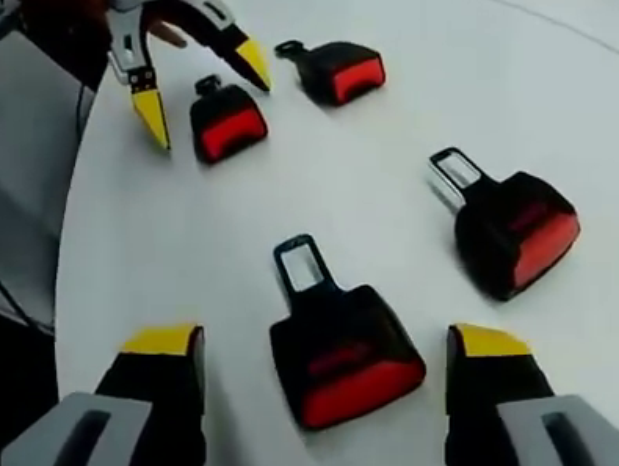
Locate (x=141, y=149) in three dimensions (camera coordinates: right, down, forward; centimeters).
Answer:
(-16.2, -7.5, 28.2)

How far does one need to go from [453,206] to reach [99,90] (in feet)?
1.896

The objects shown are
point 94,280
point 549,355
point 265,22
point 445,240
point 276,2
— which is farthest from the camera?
point 276,2

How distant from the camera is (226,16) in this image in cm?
23.4

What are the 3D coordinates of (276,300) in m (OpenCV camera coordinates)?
(-0.016, 0.034, 0.162)

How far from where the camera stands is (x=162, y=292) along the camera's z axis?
179 mm

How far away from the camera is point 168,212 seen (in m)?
0.218

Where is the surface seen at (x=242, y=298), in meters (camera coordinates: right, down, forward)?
(-0.034, 0.035, 0.167)

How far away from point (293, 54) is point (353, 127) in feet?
0.498

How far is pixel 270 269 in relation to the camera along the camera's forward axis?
0.570ft

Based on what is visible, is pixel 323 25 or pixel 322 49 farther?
pixel 323 25

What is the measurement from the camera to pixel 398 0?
1.267 feet

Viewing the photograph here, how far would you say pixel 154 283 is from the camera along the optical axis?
0.605 ft

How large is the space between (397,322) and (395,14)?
1.294 ft

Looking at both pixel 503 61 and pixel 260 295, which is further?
pixel 503 61

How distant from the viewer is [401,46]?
0.291 metres

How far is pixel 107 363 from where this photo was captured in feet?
0.512

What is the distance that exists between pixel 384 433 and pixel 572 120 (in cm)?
24.2

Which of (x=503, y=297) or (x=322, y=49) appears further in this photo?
(x=322, y=49)

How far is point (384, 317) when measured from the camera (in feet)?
0.397

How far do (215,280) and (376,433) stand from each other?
0.114 m

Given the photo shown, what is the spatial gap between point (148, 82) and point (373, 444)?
286 mm

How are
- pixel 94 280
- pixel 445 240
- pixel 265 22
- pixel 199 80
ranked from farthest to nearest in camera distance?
pixel 265 22
pixel 199 80
pixel 94 280
pixel 445 240
